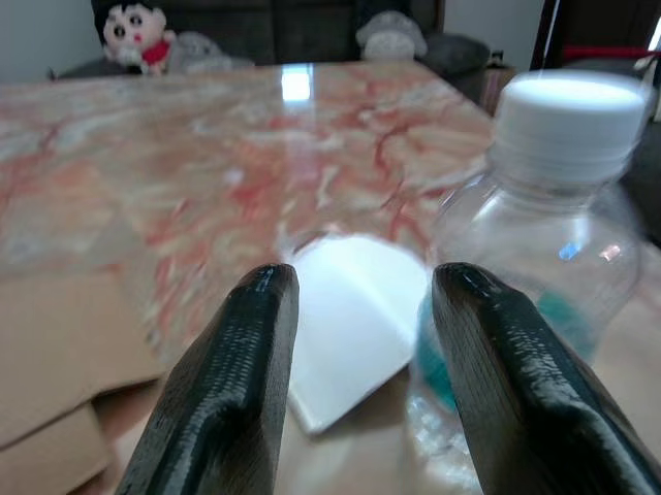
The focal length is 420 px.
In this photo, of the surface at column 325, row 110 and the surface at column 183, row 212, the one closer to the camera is the surface at column 183, row 212.
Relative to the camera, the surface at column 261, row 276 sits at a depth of 8.7 centimetres.
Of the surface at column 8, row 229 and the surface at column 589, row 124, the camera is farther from the surface at column 8, row 229.
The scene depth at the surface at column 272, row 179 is 35.7 centimetres.
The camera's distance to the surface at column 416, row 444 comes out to 16.1 centimetres.
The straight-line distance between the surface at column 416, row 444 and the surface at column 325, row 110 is 43.1 centimetres.
